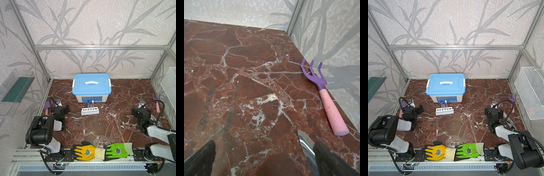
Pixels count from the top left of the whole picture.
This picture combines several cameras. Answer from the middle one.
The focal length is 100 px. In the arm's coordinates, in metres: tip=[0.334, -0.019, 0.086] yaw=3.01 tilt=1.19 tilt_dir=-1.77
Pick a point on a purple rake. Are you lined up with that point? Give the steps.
Purple rake: pixel (324, 94)
Where the gripper would land if lowered vertically: (253, 158)
Error right in the image ≈ 0.168 m
Error up in the image ≈ 0.125 m
Image right, in the arm's axes = (cos(yaw), sin(yaw)) = (cos(3.01), sin(3.01)) = (-0.991, 0.131)
Image up, in the arm's axes = (-sin(yaw), cos(yaw)) = (-0.131, -0.991)
Move = error right * image right + error up * image up = 0.168 * (-0.991, 0.131) + 0.125 * (-0.131, -0.991) = (-0.183, -0.102) m
New position = tip + move = (0.334, -0.019) + (-0.183, -0.102) = (0.151, -0.121) m
Distance to move = sqrt((-0.183)^2 + (-0.102)^2) = 0.210 m
Lined up (within 0.02 m)? 0.210 >= 0.02, so no
